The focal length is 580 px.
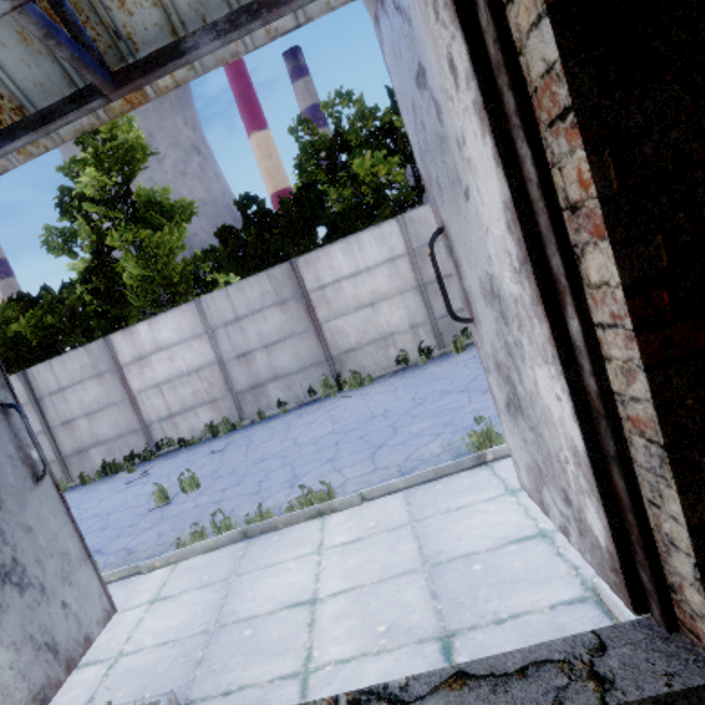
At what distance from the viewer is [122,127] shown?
18.0 metres

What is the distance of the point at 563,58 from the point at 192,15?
7.30 ft

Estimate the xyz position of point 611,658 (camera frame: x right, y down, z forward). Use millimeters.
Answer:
(703, 843, 1588)

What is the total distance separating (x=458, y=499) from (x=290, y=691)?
2.90m

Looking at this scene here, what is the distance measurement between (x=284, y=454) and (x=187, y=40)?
28.2 feet

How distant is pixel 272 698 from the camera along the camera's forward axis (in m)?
3.66

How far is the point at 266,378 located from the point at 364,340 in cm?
290

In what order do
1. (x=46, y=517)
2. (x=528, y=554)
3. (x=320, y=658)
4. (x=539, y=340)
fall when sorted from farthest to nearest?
1. (x=528, y=554)
2. (x=320, y=658)
3. (x=46, y=517)
4. (x=539, y=340)

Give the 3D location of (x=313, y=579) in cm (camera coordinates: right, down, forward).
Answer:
(-37, 216, 526)

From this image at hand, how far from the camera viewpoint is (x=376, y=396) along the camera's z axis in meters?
13.2

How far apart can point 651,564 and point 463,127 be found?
133 centimetres

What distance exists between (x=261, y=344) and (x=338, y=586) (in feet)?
38.0

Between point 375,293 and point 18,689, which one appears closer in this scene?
point 18,689

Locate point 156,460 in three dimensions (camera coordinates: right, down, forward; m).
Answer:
(-5.55, 3.06, 15.54)

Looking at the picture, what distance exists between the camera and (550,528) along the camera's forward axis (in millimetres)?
4865

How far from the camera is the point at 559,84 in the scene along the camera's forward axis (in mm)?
1327

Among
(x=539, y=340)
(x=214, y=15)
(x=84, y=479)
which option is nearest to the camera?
(x=539, y=340)

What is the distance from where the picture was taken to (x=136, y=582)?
6630 millimetres

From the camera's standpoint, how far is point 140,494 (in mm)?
11743

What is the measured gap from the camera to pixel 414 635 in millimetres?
3931

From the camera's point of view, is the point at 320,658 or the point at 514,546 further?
the point at 514,546

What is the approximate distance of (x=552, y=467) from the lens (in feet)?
6.99

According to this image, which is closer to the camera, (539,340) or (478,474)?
(539,340)
